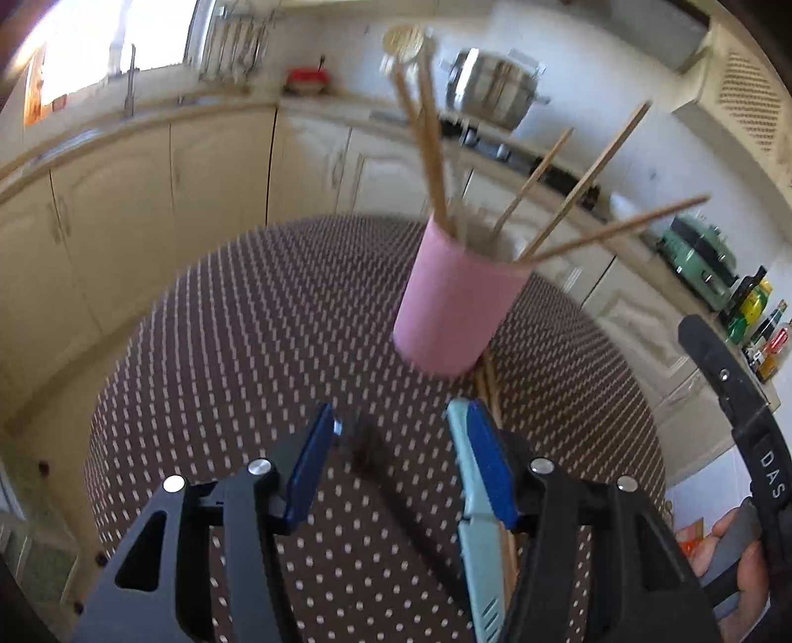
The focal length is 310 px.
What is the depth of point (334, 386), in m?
0.23
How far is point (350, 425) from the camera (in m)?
0.21
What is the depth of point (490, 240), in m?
0.23
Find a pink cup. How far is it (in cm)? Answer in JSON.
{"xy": [458, 298], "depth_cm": 19.7}
